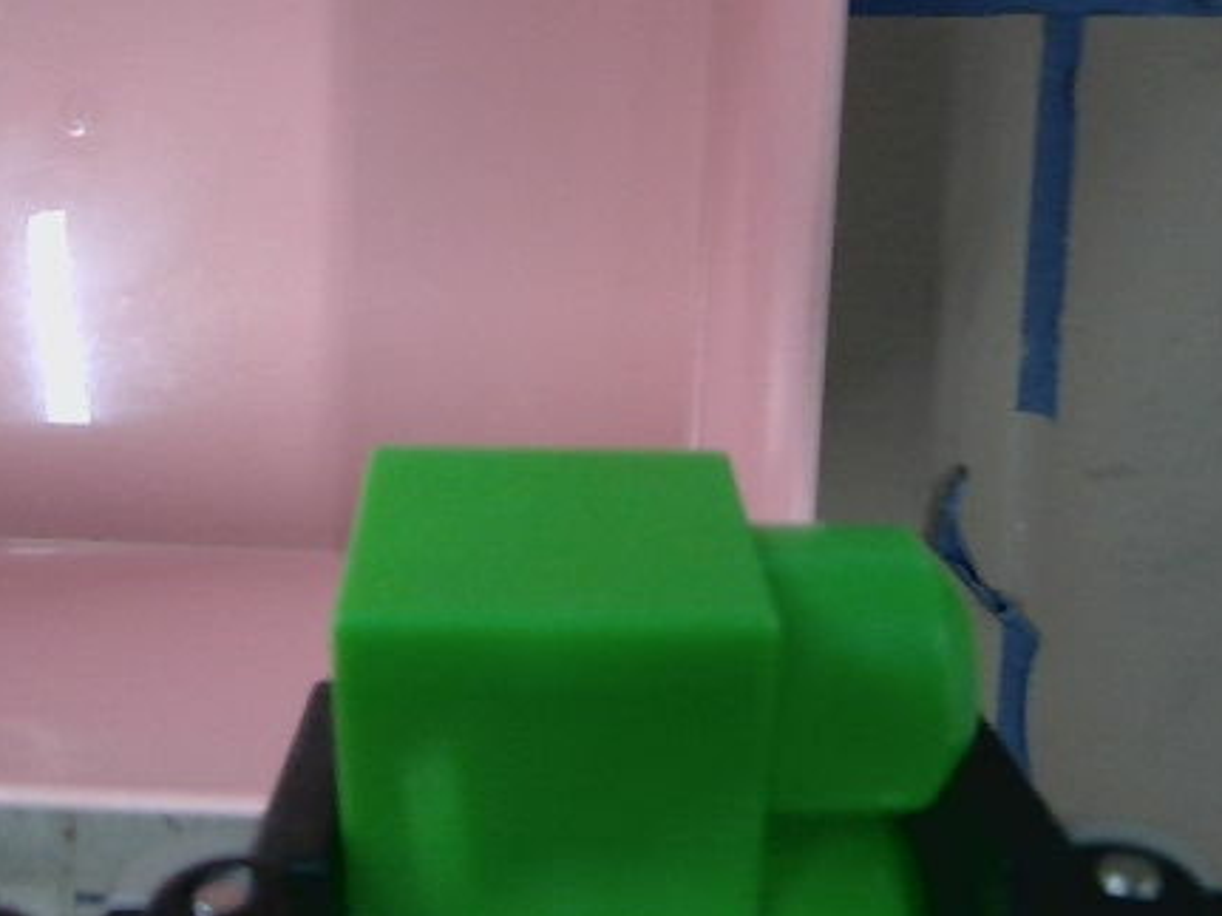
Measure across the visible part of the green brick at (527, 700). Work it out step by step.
Real span ≈ 3.8 cm
Edge pixels: (335, 700), (772, 700)
Span in the image = 772 - 335 = 437 px
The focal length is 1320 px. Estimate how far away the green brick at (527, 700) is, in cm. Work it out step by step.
Depth = focal length × real span / span in the image = 1320 × 3.8 / 437 = 11.5 cm
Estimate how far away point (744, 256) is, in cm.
28.7
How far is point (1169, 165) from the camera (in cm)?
32.4
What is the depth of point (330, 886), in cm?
11.9
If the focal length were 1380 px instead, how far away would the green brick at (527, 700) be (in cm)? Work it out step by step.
Depth = focal length × real span / span in the image = 1380 × 3.8 / 437 = 12.0 cm
